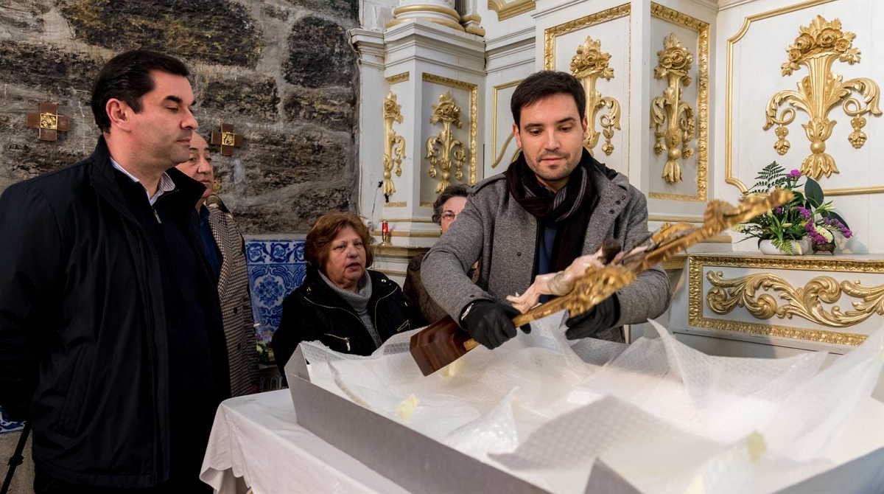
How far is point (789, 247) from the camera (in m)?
2.514
